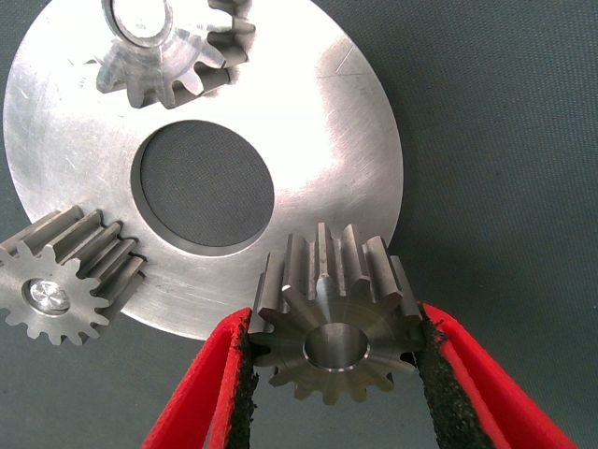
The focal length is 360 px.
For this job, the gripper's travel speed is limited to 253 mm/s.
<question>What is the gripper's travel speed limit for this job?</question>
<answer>253 mm/s</answer>
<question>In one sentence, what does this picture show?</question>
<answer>A gripper is holding a metal gear over a round metal plate that has two other gears on it.</answer>
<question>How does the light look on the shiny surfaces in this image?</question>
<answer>It makes bright, glossy highlights on the metal, especially near the top.</answer>
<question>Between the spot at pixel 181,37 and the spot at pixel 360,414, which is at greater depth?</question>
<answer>spot at pixel 360,414</answer>
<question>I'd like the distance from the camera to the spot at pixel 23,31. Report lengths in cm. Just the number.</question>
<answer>10.9</answer>
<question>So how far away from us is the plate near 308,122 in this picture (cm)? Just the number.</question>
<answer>11.2</answer>
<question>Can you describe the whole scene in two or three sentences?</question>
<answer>A gripper with red and black fingers holds a silver metal gear with a hole through its center. Below it, a round silver plate with a large central hole lies on a dark grey surface. Two more metal gears are at the plate's upper and left sides.</answer>
